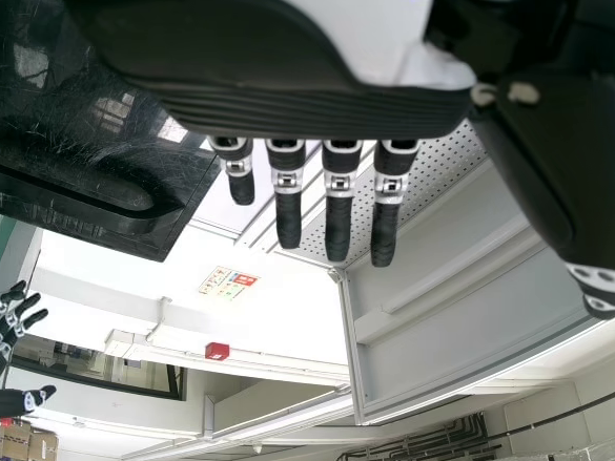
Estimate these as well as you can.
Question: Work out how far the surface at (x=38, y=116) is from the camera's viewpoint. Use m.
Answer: About 0.263 metres.

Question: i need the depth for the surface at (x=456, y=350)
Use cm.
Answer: I'd say 76.5 centimetres.

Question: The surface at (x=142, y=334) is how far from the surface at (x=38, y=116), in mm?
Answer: My estimate is 1085 millimetres.

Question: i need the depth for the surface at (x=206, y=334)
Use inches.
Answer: 50.7 inches or so.

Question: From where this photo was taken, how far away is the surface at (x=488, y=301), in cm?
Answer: Close to 75.7 centimetres.

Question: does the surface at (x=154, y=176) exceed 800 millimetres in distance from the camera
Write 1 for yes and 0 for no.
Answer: 0

